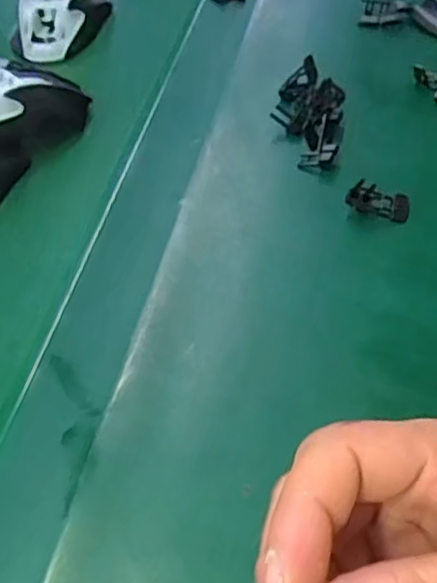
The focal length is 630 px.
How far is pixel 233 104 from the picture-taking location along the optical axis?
19.30 inches

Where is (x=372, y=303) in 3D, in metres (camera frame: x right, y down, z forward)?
(0.095, 0.008, 0.386)

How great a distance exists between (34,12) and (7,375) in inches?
13.48

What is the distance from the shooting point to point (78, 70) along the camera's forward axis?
55.0 cm

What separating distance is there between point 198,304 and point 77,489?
0.432 feet

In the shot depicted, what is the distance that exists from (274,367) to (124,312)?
0.100 metres

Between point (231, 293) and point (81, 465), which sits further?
point (231, 293)

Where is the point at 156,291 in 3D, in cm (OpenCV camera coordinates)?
(-3.9, 0.0, 39.4)

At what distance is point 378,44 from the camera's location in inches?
21.16

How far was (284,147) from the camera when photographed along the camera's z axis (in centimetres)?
47.2

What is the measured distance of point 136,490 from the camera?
31.3 centimetres

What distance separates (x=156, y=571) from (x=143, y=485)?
1.68 inches

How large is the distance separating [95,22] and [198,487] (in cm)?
43.3

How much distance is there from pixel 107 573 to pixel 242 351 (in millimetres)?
139

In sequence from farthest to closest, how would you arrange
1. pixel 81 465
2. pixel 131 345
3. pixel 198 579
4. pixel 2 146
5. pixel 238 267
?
pixel 2 146, pixel 238 267, pixel 131 345, pixel 81 465, pixel 198 579

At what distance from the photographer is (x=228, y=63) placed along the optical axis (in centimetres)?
51.7

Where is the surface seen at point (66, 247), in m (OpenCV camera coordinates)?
(-0.105, -0.030, 0.437)

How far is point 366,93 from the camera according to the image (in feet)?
1.626

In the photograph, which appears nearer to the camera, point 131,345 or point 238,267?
point 131,345

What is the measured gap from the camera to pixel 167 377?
1.163ft

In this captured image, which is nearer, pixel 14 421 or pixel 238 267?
pixel 14 421

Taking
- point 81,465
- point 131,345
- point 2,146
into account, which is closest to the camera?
point 81,465

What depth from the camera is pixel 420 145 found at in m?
0.460
